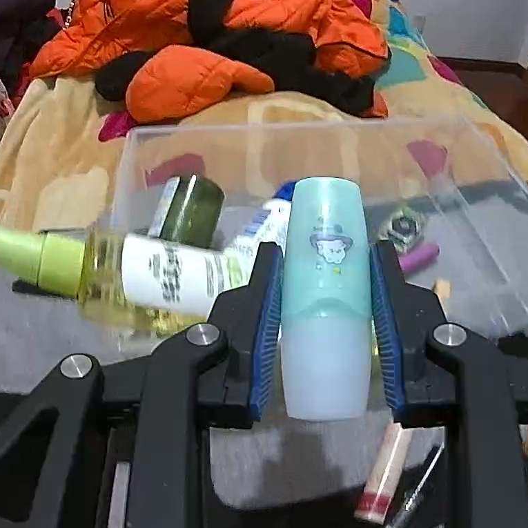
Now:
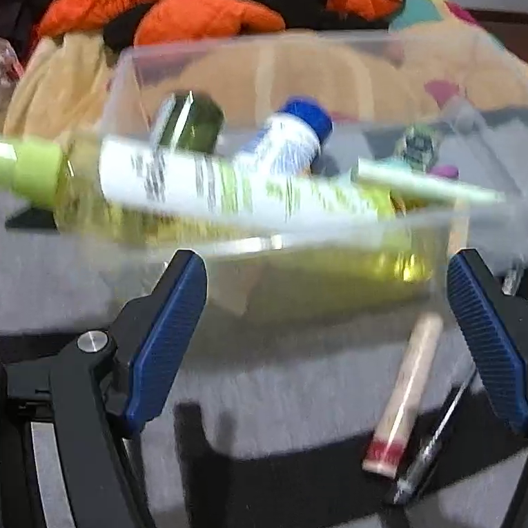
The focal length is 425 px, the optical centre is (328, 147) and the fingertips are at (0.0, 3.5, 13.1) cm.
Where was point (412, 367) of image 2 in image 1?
[397, 431]
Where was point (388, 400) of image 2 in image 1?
[376, 459]
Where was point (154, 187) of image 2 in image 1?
[170, 287]
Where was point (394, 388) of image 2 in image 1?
[381, 449]
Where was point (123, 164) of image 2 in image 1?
[142, 264]
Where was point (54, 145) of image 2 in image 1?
[78, 240]
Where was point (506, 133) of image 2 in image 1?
[486, 208]
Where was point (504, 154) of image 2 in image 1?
[484, 230]
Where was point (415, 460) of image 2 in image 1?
[401, 509]
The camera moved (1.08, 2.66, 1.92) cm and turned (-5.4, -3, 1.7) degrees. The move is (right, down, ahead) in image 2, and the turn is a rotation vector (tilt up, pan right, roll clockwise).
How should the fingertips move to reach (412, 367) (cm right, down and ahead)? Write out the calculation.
Same point in image 1: (397, 431)
Lens distortion: too large to triangulate
Depth ≈ 17.2 cm
Right of the camera ≈ 3.8 cm
Down from the camera ≈ 10.0 cm
Offset = (right, down, depth) − fingertips = (3.8, 10.0, 17.2) − (0.0, 3.5, 13.1) = (3.8, 6.5, 4.1) cm
Is that point where the fingertips would close? no
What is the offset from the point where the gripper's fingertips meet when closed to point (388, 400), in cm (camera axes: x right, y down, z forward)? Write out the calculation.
Same point in image 1: (376, 459)
Lens distortion: too large to triangulate
Depth ≈ 16.5 cm
Right of the camera ≈ 2.7 cm
Down from the camera ≈ 11.4 cm
Offset = (right, down, depth) − fingertips = (2.7, 11.4, 16.5) − (0.0, 3.5, 13.1) = (2.7, 7.9, 3.4) cm
Is that point where the fingertips would close? no
